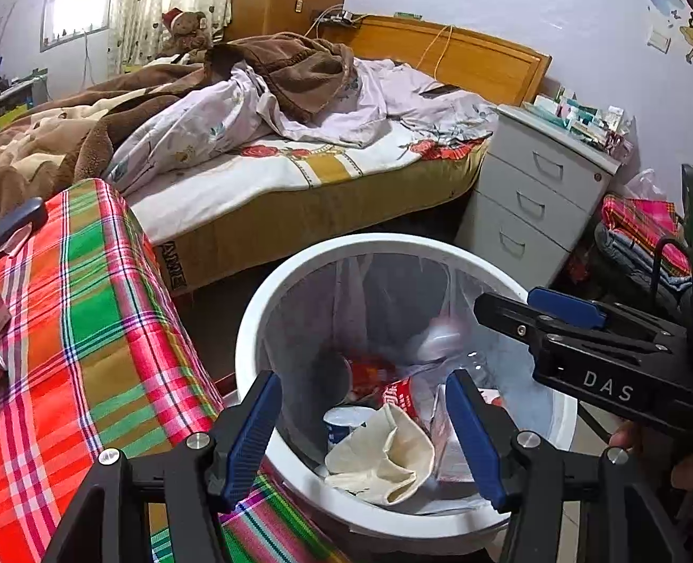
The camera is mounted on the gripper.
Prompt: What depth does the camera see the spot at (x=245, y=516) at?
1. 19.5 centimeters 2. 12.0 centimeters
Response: 2

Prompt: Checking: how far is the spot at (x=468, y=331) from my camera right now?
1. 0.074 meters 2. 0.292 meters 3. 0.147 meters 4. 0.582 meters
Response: 2

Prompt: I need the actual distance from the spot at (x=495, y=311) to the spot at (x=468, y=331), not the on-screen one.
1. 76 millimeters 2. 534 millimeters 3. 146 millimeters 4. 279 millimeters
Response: 3

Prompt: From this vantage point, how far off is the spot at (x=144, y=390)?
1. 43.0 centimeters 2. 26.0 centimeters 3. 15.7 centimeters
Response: 3

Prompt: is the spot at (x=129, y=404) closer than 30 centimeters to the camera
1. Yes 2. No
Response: 1

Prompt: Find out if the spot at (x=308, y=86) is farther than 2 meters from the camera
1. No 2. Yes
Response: 1

